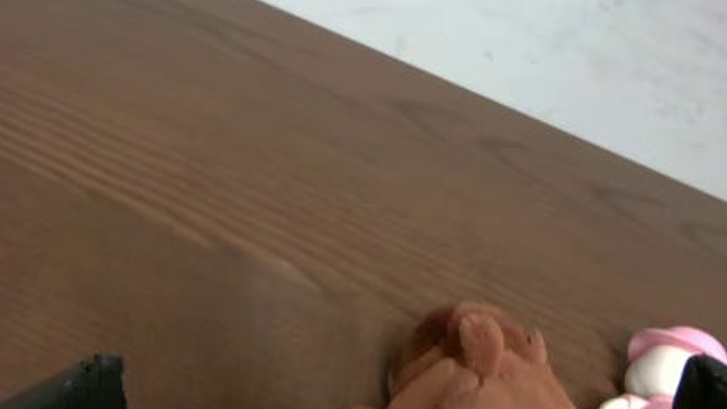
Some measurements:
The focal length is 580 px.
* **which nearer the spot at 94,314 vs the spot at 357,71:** the spot at 94,314
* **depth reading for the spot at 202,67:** 45.8 centimeters
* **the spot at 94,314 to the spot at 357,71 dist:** 35.0 centimeters
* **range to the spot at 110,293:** 27.6 centimeters
